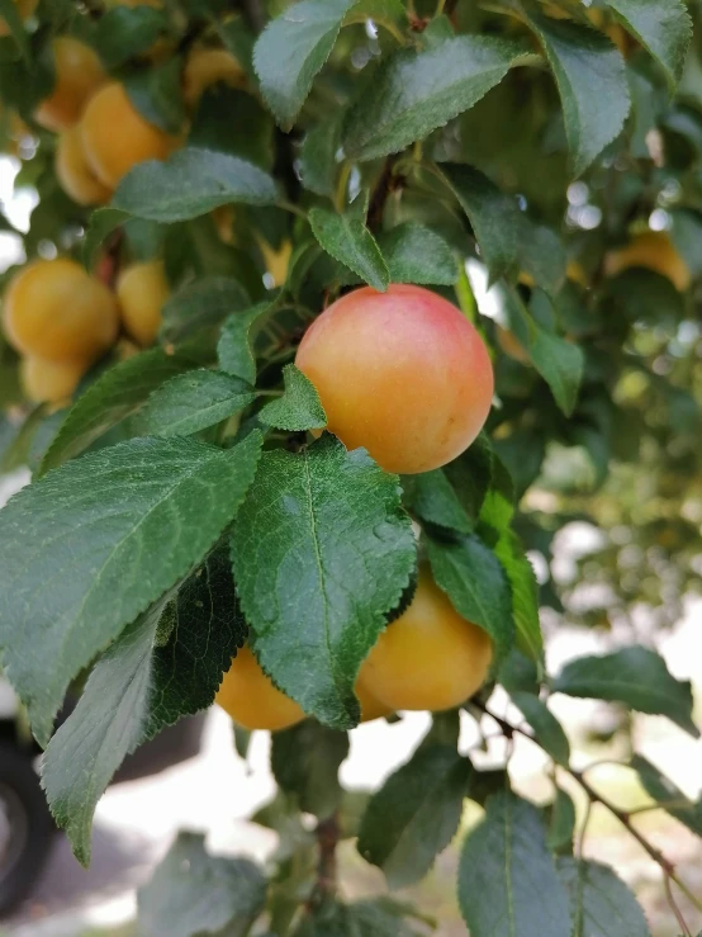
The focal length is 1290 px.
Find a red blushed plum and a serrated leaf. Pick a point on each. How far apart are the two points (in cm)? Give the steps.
Red blushed plum: pixel (399, 375), depth ≈ 20.7 cm
Serrated leaf: pixel (143, 692), depth ≈ 19.4 cm
Offset in the image plane ≈ 6.2 cm
Depth offset = 20.7 - 19.4 = 1.3 cm
Distance = √(offset in the image plane² + depth offset²) = √(6.2² + 1.3²) = 6.3 cm
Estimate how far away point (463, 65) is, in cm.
22.0
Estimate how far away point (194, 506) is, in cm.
18.0
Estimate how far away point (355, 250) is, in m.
0.213
